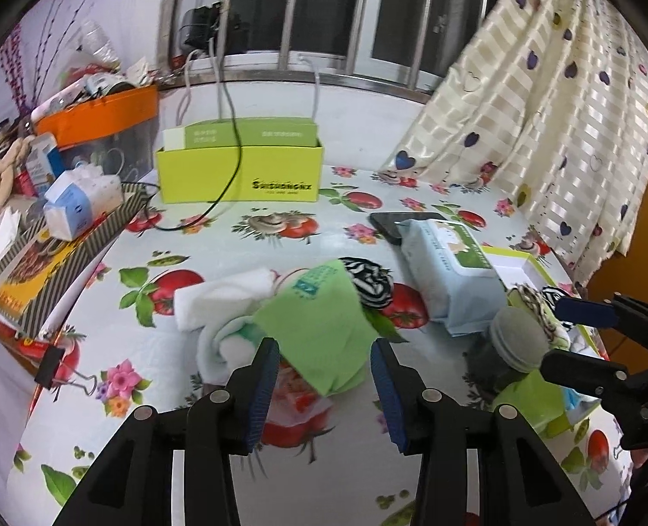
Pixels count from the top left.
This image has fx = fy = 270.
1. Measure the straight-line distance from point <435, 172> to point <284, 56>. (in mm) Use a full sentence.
In the real scene, point <435, 172> and point <284, 56> are separated by 434 mm, point to point.
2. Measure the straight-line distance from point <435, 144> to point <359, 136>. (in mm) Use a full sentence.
In the real scene, point <435, 144> and point <359, 136> are separated by 172 mm, point to point.
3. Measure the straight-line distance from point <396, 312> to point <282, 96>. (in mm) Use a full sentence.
In the real scene, point <396, 312> and point <282, 96> are separated by 483 mm, point to point.
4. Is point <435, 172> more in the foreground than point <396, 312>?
Nope.
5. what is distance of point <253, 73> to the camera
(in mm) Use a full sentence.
Relative to the camera, point <253, 73> sits at a depth of 444 mm.
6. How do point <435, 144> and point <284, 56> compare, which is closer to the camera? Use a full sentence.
Between point <284, 56> and point <435, 144>, the nearer to the camera turns out to be point <284, 56>.
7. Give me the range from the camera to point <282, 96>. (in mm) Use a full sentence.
From where the picture was taken, point <282, 96> is about 477 mm away.
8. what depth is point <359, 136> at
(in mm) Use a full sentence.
Point <359, 136> is at a depth of 541 mm.
